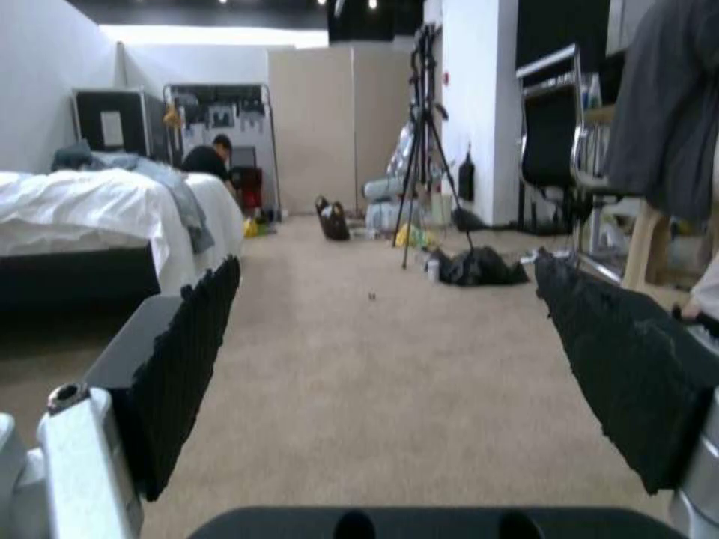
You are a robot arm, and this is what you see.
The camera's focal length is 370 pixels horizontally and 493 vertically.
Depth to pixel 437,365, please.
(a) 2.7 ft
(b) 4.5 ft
b
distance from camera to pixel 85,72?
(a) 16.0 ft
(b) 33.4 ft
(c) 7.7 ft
a
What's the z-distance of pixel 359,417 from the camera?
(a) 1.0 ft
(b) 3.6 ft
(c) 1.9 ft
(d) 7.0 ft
b
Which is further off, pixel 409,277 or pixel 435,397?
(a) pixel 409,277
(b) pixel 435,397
a
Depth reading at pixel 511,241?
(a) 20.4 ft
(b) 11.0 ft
b
